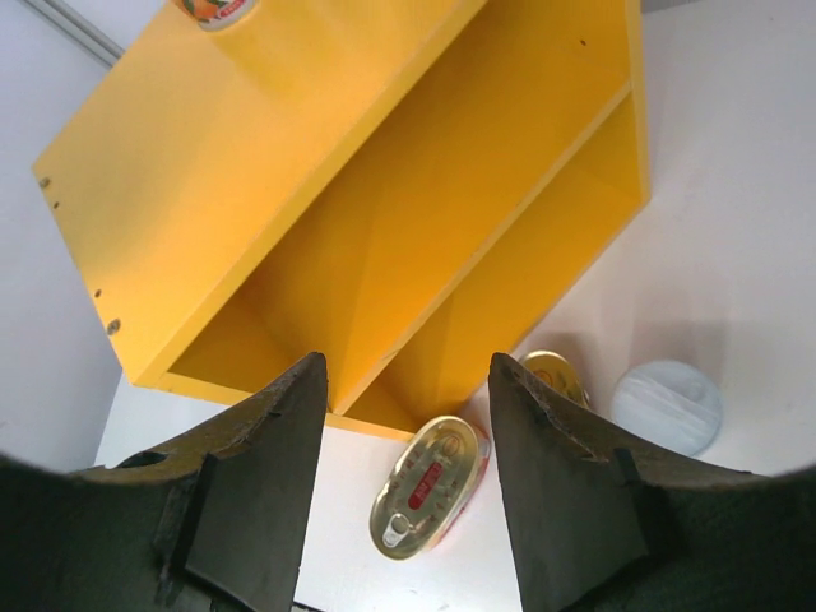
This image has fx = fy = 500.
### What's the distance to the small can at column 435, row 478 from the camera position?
473 mm

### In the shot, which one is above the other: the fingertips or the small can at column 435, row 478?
the fingertips

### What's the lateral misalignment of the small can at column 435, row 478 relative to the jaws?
25 mm to the right

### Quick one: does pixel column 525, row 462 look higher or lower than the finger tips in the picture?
lower

